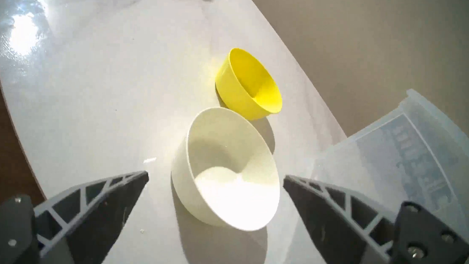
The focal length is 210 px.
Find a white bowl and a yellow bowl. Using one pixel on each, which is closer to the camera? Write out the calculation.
White bowl: at (224, 175), depth ≈ 23.0 cm
Yellow bowl: at (251, 80), depth ≈ 36.7 cm
Compare the depths: 23.0 < 36.7
Closer to the camera: white bowl
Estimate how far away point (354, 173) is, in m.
0.306
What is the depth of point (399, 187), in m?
0.215
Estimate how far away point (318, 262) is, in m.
0.183
